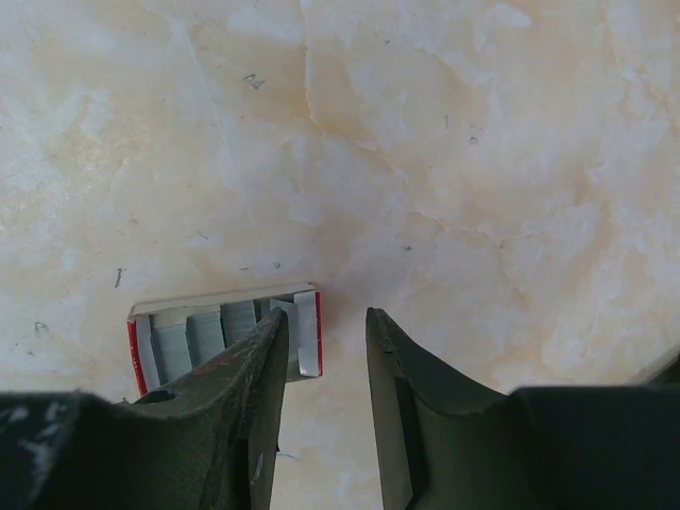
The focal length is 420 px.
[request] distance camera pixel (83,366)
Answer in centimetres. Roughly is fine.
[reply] 15cm.
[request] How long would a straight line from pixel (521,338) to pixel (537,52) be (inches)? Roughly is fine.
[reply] 5in.
